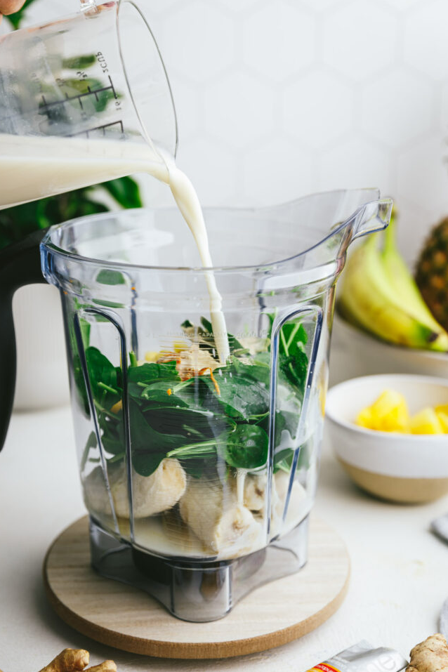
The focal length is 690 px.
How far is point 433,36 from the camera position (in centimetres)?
109

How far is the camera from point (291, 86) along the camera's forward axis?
1077mm

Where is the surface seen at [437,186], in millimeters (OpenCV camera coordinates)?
(361, -253, 1160)

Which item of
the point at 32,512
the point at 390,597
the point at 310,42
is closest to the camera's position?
the point at 390,597

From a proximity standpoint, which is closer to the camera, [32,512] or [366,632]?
[366,632]

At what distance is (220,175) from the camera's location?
1103mm

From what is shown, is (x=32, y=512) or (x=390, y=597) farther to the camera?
(x=32, y=512)

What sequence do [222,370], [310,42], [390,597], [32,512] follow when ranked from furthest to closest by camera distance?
[310,42], [32,512], [390,597], [222,370]

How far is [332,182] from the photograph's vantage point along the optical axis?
1134mm

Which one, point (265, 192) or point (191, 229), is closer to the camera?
point (191, 229)

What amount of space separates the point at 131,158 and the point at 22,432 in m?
0.50

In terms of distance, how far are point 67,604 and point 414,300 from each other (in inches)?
26.8

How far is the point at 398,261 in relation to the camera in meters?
1.07

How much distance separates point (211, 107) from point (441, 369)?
0.53m

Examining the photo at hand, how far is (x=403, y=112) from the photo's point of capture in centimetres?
112

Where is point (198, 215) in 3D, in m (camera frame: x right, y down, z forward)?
(-0.02, -0.10, 0.55)

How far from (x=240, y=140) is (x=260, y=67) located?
0.11 meters

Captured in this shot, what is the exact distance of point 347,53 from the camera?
1.07m

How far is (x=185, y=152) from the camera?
1.08 m

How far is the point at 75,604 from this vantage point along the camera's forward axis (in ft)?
1.77

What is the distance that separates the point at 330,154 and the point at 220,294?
0.73m

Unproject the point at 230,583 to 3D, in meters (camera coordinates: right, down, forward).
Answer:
(0.01, 0.19, 0.53)

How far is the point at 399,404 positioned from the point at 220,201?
0.51 meters
